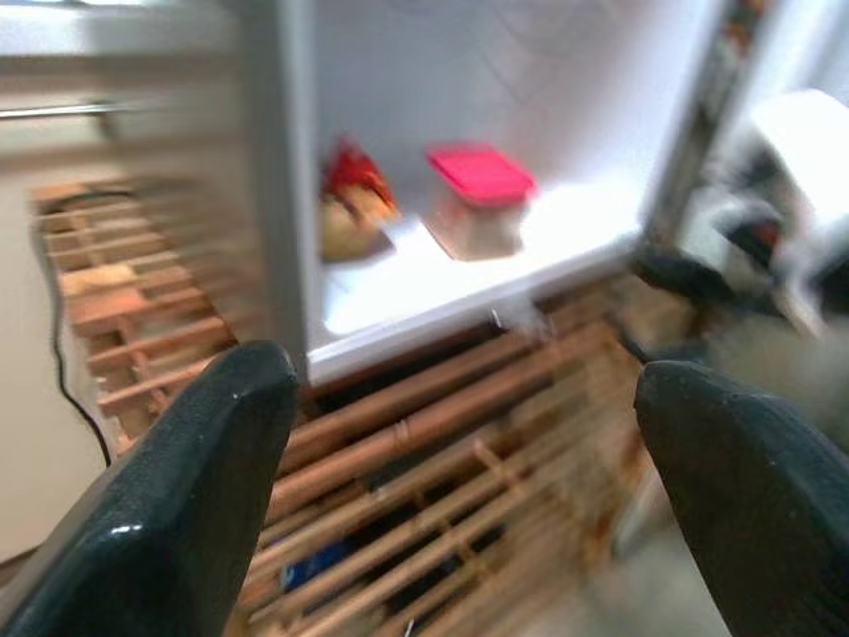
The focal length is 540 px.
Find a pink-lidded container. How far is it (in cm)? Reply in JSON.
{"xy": [472, 219], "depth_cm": 40.7}
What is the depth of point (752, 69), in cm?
42.2
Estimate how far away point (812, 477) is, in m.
0.06
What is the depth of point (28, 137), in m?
0.54
